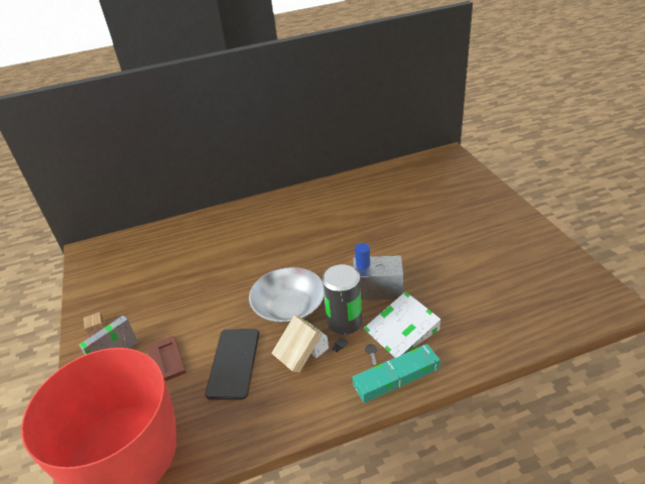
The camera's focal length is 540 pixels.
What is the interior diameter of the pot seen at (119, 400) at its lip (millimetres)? about 191mm
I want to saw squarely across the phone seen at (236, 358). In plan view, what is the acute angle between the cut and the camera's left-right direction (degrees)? about 7 degrees
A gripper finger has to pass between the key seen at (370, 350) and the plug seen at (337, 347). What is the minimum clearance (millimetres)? about 33mm
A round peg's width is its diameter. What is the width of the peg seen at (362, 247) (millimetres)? about 28mm
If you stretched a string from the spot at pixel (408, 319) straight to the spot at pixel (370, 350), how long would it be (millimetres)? about 94mm
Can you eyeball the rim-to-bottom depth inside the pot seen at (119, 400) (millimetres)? about 129mm
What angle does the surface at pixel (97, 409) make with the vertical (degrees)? about 12 degrees
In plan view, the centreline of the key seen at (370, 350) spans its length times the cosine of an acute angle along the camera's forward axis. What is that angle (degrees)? about 7 degrees
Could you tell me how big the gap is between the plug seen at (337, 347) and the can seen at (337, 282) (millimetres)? about 7mm
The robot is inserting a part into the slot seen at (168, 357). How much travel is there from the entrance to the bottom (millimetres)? about 5mm
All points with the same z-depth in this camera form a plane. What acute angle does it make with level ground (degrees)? about 51 degrees
